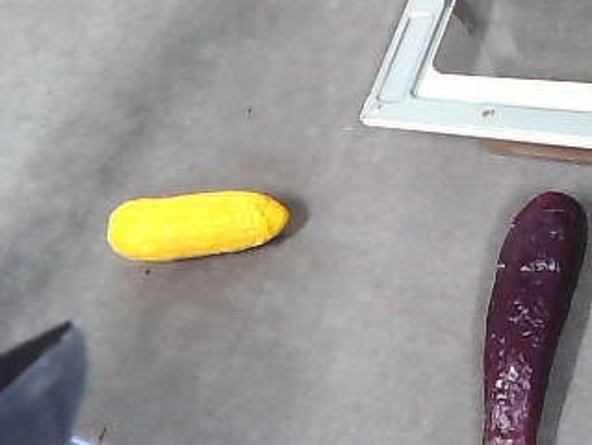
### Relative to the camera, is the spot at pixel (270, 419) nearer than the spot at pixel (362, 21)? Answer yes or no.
yes

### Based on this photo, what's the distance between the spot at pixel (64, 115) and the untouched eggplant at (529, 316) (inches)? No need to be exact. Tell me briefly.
Best guess: 18 inches.

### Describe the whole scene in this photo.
A yellow, rounded, elongated object and a long dark purple eggplant lie apart on a plain grey surface. Part of a pale frame with a white inner edge shows at the top right, and a dark pointed shape pokes in at the lower left.

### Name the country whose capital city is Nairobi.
Kenya

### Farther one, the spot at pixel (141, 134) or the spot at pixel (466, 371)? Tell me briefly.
The spot at pixel (141, 134), by depth.

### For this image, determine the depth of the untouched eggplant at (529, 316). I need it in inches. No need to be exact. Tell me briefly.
17 inches or so.

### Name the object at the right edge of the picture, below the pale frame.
It looks like a long, dark purple eggplant.

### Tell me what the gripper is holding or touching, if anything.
The gripper doesn't appear to be holding or touching anything.

